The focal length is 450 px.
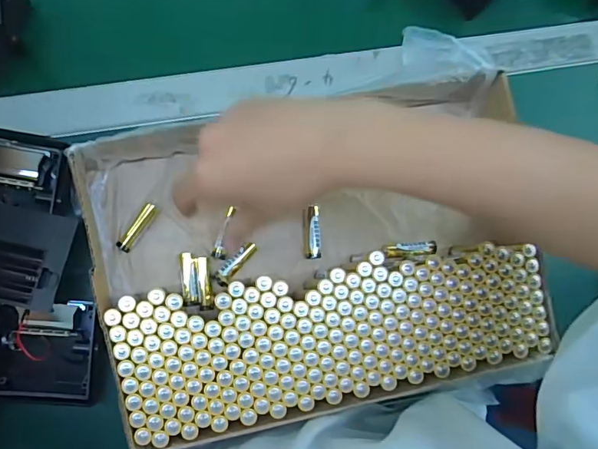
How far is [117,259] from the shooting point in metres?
0.385

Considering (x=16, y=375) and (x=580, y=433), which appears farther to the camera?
(x=16, y=375)

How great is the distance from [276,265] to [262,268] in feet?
0.046

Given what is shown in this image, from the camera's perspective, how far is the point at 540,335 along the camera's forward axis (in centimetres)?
42.5

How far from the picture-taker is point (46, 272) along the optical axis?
0.327m

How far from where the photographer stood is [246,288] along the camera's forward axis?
36.8cm

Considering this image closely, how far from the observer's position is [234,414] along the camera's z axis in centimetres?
35.4

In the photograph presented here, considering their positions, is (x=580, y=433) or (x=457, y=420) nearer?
(x=580, y=433)

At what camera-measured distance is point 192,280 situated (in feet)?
1.297

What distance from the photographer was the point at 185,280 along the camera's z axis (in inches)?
15.52

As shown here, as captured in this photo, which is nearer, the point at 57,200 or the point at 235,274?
the point at 57,200

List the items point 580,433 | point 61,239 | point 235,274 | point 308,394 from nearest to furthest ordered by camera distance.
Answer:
1. point 580,433
2. point 61,239
3. point 308,394
4. point 235,274

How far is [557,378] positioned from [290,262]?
21.7cm

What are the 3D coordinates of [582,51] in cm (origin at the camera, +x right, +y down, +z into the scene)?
(28.0, -17.1, 52.8)

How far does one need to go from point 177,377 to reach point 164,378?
11 mm

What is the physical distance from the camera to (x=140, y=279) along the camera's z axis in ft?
1.277

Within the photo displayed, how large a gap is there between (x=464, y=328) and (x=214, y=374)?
0.723ft

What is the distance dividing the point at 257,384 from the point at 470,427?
158 mm

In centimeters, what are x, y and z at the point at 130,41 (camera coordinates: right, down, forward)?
(-20.2, -21.4, 53.4)

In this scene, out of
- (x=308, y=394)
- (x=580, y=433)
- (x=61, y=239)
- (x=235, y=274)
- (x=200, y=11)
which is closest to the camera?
(x=580, y=433)

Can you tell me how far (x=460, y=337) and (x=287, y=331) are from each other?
154 millimetres

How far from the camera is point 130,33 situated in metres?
0.532

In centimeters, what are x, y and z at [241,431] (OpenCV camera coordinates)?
(-4.8, 17.3, 35.5)
